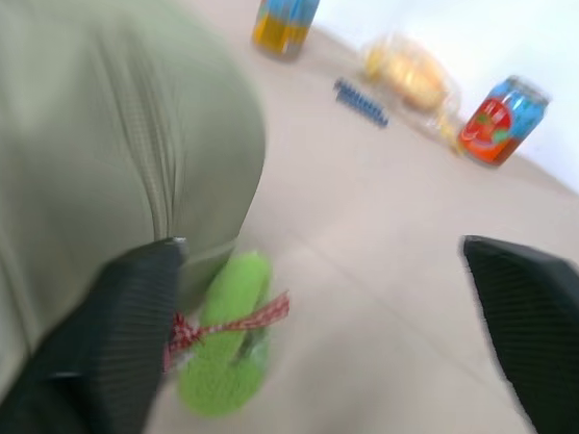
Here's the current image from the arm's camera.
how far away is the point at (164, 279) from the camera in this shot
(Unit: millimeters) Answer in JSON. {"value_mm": 88}
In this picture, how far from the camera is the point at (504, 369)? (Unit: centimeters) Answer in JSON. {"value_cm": 8.5}
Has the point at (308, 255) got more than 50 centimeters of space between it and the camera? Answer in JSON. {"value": false}
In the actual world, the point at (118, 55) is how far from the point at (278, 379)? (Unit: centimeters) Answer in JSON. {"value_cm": 16.4}
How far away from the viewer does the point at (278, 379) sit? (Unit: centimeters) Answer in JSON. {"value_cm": 20.6}
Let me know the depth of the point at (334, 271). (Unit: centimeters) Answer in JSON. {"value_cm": 28.1}
